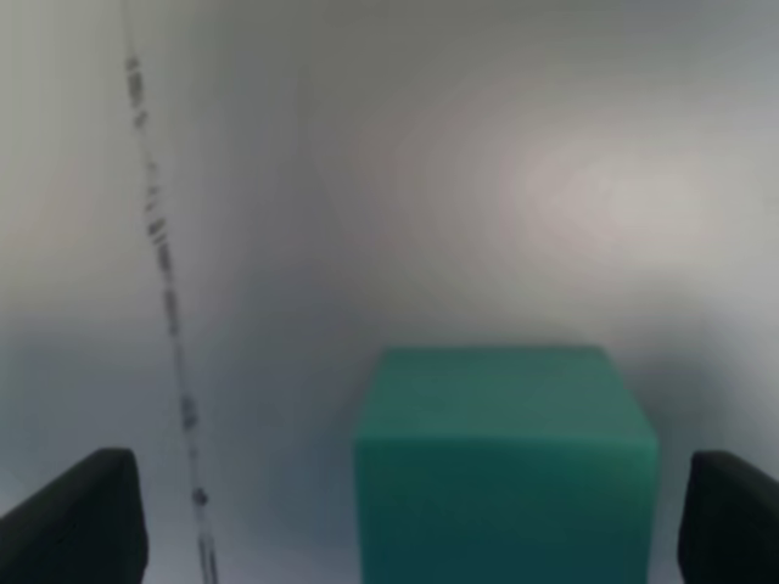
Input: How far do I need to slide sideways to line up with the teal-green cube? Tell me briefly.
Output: Looks like 0.011 m right.
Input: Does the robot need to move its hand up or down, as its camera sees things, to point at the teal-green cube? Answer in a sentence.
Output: It has to go up to point at the teal-green cube.
